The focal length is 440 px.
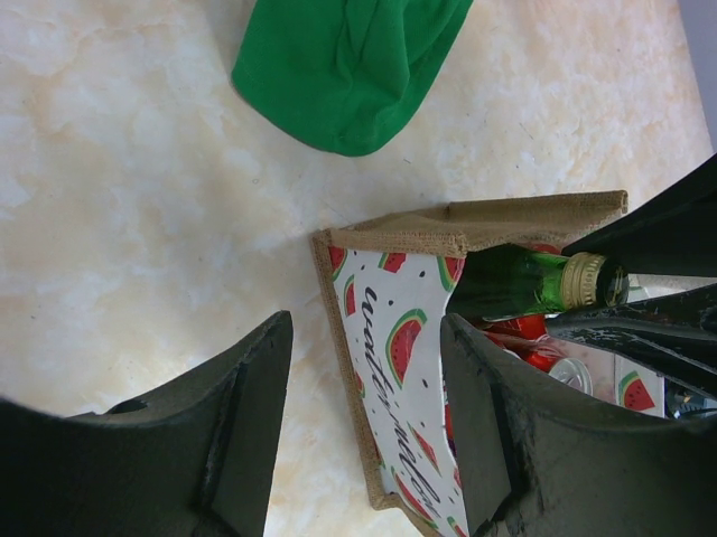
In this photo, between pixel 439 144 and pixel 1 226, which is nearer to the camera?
pixel 1 226

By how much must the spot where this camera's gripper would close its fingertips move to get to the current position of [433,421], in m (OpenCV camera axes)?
(0.034, 0.058, 0.072)

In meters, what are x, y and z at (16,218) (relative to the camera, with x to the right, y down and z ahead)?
(-0.184, -0.027, 0.229)

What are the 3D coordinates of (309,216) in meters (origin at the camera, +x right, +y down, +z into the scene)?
(-0.039, -0.038, 0.314)

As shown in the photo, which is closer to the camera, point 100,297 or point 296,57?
point 100,297

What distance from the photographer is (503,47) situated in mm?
415

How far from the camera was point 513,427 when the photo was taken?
0.249 ft

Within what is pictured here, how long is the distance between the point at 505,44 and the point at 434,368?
351 mm

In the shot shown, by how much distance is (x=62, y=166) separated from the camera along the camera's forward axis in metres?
0.24

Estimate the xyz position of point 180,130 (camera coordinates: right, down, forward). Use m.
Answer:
(-0.114, -0.086, 0.270)

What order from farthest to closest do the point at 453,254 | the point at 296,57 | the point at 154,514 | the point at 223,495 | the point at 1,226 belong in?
the point at 296,57 → the point at 1,226 → the point at 453,254 → the point at 223,495 → the point at 154,514

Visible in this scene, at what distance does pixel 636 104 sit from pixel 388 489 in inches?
20.77

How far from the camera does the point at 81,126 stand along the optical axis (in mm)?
244

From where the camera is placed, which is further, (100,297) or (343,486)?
(343,486)

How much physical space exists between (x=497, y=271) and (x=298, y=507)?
9.02 inches

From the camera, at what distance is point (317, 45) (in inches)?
11.06

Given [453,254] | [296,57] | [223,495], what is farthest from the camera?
[296,57]

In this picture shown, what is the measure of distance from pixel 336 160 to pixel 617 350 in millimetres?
225

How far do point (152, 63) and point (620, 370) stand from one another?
1.184ft

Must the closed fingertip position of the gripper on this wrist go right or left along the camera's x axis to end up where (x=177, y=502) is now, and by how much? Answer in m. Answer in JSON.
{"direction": "left", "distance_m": 0.029}

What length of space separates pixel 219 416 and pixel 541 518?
57 millimetres

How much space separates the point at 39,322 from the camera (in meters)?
0.23

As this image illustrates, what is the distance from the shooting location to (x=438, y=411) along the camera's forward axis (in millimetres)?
214

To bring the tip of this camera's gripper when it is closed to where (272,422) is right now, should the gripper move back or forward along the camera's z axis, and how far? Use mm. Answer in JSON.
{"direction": "back", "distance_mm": 28}

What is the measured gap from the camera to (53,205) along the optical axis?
23.7 cm

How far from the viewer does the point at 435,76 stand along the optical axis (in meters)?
0.35

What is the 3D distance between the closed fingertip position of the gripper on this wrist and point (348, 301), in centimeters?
13.6
